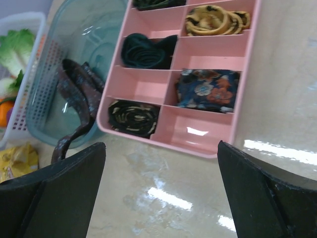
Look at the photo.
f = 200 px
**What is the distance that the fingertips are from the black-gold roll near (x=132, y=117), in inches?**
9.2 inches

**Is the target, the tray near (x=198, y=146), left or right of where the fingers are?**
Right

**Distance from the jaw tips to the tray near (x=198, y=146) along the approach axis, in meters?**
0.104 meters

